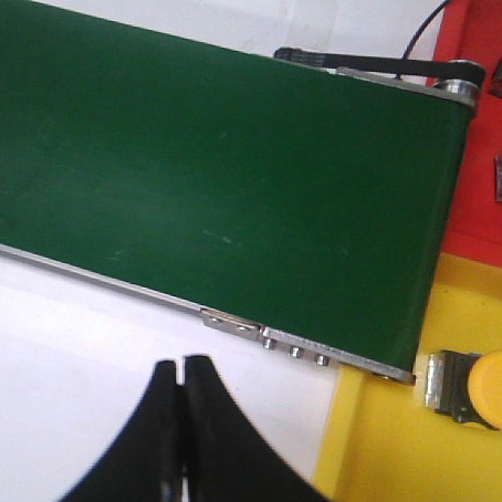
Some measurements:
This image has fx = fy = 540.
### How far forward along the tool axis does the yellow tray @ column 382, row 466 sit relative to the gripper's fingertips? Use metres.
Approx. 0.157 m.

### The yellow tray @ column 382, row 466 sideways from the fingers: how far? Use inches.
Roughly 4.6 in right for the yellow tray @ column 382, row 466.

